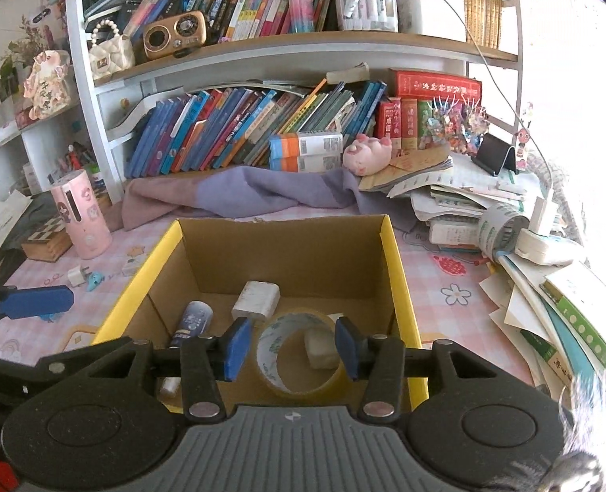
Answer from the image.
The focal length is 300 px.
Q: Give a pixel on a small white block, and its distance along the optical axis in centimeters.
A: (321,348), 27.7 centimetres
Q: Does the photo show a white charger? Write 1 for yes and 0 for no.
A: 1
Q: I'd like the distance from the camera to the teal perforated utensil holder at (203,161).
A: Not found.
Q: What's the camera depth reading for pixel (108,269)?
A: 45.2 centimetres.
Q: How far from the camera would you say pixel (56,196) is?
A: 39.9 centimetres.
